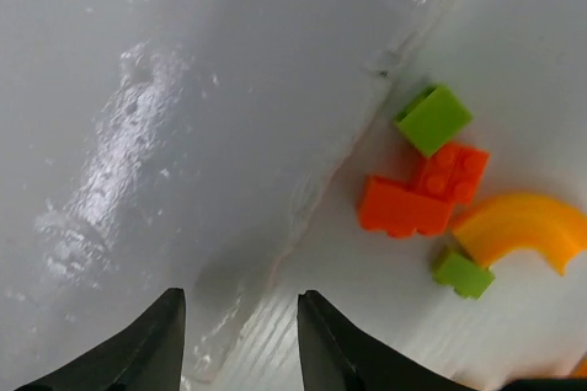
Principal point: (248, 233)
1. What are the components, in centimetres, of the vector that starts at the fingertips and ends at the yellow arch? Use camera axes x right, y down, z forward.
(8.2, -2.5, -0.6)
